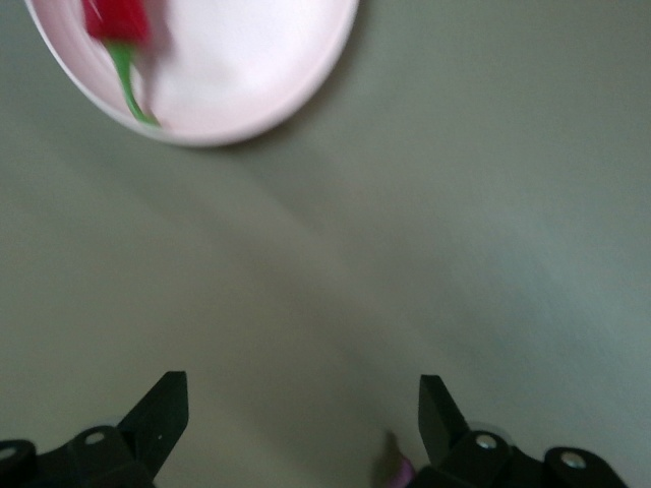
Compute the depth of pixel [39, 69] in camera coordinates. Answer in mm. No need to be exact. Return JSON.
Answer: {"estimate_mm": 264}
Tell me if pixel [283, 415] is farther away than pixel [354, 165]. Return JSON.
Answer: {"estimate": true}
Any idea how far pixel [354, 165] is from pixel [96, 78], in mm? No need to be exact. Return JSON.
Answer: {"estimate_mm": 172}
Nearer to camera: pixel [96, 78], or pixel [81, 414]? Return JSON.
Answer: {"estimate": "pixel [96, 78]"}
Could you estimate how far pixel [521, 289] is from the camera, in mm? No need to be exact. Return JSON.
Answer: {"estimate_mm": 275}
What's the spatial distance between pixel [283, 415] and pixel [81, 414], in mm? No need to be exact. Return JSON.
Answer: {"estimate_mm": 180}
